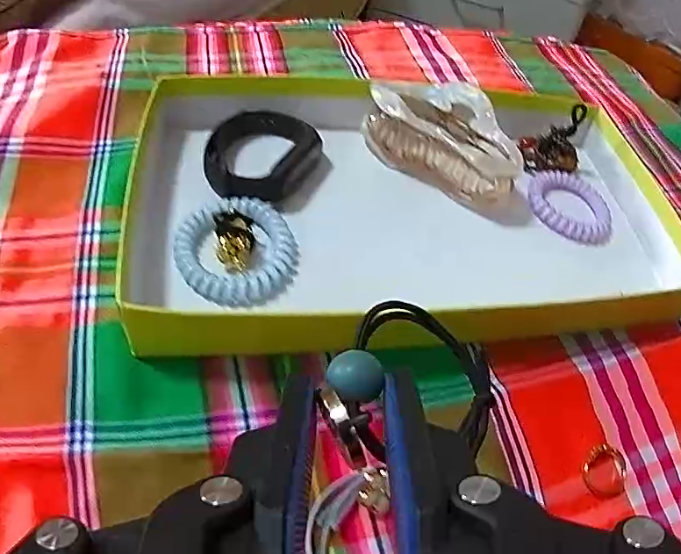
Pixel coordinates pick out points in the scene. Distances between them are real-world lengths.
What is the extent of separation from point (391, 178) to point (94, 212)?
155mm

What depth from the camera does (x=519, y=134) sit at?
1.061ft

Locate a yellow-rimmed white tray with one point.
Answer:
(406, 323)

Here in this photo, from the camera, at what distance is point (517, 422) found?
0.208 metres

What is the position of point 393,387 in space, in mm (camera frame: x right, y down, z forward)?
(11, 24, 115)

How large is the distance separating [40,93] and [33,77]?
0.023 m

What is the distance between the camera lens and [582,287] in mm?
260

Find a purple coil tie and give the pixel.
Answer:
(570, 207)

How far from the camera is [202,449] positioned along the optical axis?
183 mm

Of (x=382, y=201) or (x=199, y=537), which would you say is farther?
(x=382, y=201)

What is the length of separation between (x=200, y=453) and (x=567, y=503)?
143mm

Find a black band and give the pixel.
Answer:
[264,154]

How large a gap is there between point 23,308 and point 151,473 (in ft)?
0.305

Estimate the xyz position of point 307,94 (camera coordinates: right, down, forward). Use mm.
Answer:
(-18, -101, 287)

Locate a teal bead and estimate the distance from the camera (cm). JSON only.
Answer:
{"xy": [354, 373], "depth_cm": 12.2}

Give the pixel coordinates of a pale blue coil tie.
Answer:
[235,252]

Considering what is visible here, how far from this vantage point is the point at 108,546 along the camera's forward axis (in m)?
0.073

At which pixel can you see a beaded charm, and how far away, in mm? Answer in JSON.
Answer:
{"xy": [551, 147], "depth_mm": 305}

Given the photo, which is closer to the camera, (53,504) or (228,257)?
(53,504)

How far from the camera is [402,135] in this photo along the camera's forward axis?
27.4 centimetres

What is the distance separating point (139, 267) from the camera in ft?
0.698

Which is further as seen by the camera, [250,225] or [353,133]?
[353,133]

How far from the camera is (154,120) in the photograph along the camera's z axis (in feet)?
0.847
